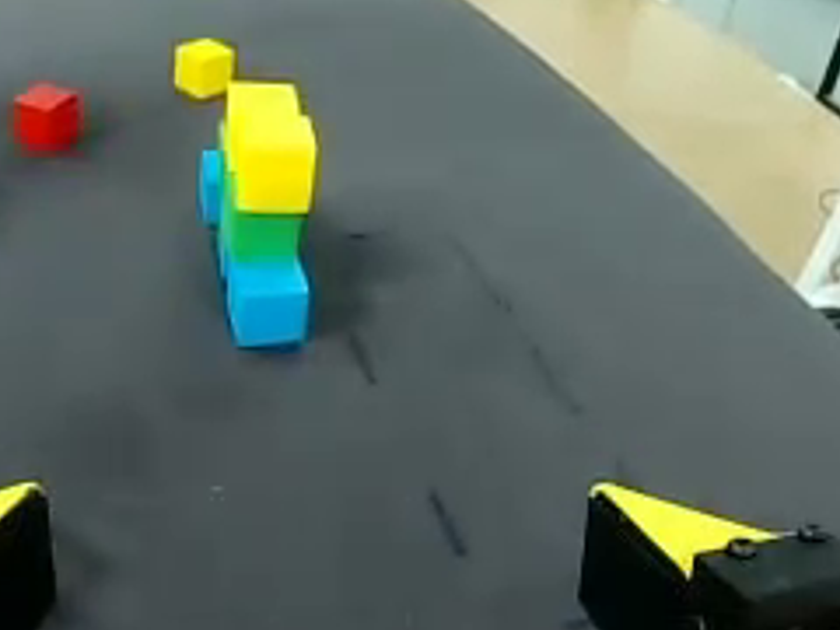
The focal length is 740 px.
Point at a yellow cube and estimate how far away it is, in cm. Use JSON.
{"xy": [271, 155], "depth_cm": 29.1}
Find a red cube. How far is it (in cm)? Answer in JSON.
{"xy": [47, 113], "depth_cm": 41.4}
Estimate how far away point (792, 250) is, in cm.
191.4
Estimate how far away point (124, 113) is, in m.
0.478
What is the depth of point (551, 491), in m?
0.273
